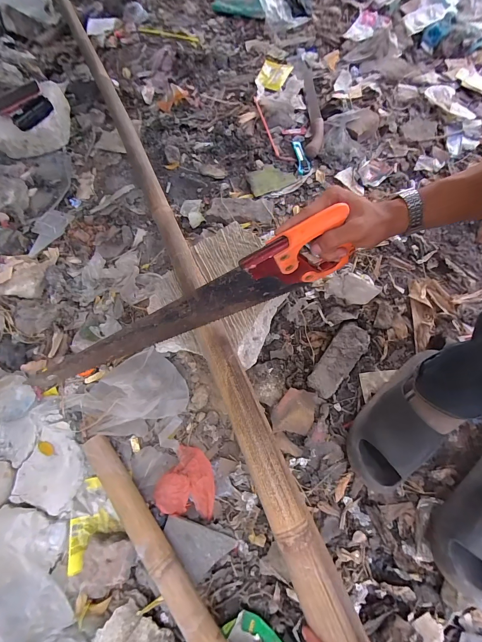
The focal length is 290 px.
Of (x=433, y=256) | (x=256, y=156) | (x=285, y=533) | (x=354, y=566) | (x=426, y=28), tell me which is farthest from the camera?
(x=426, y=28)

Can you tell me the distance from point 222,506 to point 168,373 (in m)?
0.27

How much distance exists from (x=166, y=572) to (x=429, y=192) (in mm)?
663

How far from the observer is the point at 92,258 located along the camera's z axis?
72.1 centimetres

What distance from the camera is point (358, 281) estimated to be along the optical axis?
1.892 feet

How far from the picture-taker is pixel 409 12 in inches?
38.28

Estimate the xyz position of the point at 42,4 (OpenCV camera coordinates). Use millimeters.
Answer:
(-702, -1123, 1092)

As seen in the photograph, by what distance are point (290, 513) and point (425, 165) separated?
0.85 m

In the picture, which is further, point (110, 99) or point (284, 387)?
point (110, 99)

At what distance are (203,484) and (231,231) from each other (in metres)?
0.50

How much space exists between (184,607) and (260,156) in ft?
3.18

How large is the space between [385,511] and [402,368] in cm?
25.0

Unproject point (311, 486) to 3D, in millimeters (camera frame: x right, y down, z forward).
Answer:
(128, 299, 509)

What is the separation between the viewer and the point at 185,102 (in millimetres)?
889

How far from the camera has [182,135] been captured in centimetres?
84.0

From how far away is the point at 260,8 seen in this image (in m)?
1.01

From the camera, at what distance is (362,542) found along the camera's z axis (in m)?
0.47

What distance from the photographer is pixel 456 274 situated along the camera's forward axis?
0.61 metres

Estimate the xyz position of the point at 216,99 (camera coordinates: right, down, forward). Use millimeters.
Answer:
(-72, -668, 903)

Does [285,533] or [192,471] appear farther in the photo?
[192,471]

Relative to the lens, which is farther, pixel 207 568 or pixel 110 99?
pixel 110 99

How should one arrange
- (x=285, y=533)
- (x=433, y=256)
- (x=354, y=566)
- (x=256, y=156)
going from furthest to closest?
(x=256, y=156)
(x=433, y=256)
(x=354, y=566)
(x=285, y=533)

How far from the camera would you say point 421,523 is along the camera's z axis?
45.7cm
